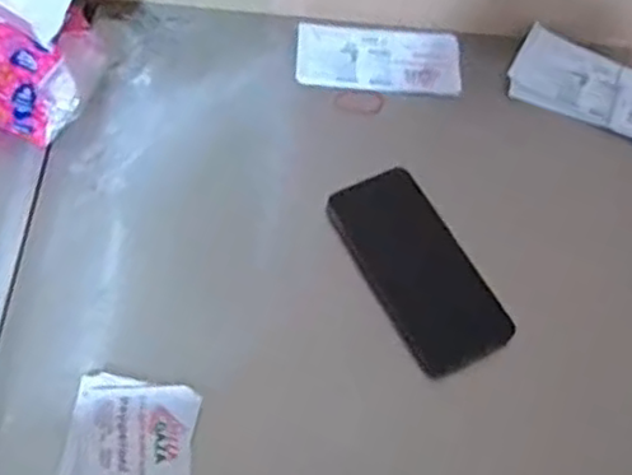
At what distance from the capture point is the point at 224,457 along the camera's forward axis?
0.634 m

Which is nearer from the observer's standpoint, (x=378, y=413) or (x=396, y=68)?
(x=378, y=413)

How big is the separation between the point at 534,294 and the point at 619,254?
0.078 meters

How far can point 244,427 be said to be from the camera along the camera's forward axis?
2.093 feet

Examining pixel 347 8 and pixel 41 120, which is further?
pixel 347 8

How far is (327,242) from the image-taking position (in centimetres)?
65.1

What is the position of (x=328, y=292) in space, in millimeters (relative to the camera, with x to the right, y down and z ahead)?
(10, 43, 647)

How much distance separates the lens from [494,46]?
766 mm

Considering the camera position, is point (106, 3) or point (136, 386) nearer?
point (136, 386)

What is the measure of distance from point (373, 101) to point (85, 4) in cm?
28.8

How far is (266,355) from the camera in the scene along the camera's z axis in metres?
0.645

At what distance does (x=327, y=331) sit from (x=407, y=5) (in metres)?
0.315

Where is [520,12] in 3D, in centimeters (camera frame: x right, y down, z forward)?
(19.3, -21.2, 75.0)

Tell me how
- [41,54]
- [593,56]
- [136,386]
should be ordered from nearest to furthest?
[136,386], [41,54], [593,56]

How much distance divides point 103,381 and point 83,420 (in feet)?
0.095

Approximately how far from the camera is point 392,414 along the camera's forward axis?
24.89 inches

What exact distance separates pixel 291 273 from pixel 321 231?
4.2 centimetres

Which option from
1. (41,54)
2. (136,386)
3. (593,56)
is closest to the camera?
(136,386)

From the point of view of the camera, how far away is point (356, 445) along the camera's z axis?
632 mm

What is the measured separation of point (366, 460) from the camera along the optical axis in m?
0.630

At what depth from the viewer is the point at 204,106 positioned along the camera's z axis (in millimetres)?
700

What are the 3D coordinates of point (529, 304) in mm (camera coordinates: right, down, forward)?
(178, 56, 686)

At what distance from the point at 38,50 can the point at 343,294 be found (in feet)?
1.019
